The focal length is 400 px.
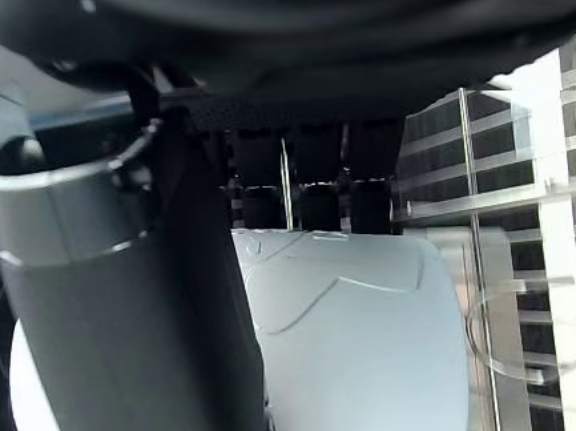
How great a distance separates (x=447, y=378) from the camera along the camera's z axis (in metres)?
0.103

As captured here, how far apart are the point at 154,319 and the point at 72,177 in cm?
2.4

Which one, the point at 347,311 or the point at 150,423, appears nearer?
the point at 150,423

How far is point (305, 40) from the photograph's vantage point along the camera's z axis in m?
0.056

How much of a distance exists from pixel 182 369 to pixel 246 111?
54 mm

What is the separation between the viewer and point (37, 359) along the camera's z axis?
65mm

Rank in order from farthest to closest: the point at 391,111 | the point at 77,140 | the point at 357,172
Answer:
1. the point at 357,172
2. the point at 391,111
3. the point at 77,140

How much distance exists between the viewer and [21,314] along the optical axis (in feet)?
0.206

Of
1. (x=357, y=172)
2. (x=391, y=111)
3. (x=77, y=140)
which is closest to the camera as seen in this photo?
(x=77, y=140)

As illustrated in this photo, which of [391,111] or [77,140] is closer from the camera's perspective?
[77,140]

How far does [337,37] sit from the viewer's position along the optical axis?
56 millimetres

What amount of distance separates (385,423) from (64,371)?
0.250 feet

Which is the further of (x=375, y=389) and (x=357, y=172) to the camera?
(x=357, y=172)

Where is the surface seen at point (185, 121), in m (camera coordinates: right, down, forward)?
(-0.017, -0.016, 0.067)

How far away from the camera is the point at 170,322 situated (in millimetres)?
62

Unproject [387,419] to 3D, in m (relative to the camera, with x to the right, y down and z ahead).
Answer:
(0.025, 0.051, 0.101)

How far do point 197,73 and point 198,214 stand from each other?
0.022m

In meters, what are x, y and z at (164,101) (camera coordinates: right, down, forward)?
(-0.020, -0.018, 0.066)

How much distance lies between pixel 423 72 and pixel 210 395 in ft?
0.211

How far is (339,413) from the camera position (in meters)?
0.100

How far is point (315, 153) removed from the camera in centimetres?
12.7

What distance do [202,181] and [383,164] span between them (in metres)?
0.077

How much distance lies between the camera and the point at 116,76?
60 millimetres
